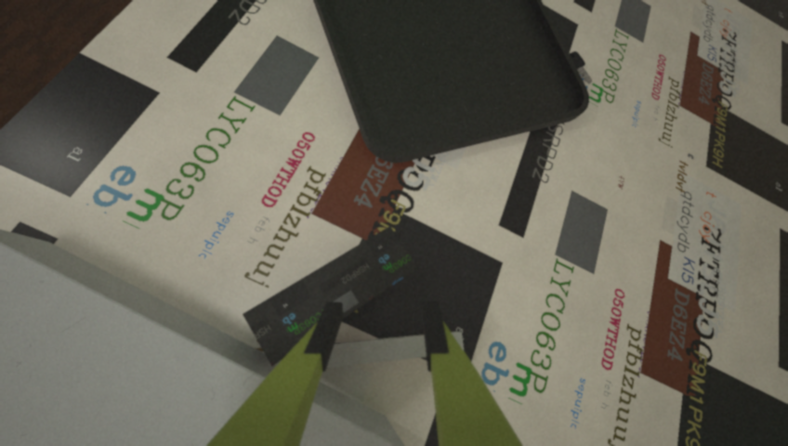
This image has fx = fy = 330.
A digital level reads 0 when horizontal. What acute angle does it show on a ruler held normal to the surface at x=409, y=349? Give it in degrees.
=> 90
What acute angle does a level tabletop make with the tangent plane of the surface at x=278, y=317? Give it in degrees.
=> 0
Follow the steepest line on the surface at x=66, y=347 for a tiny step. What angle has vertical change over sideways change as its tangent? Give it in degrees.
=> 0
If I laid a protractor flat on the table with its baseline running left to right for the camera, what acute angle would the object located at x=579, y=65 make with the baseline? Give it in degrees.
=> 59
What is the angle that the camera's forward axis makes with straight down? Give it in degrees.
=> 20
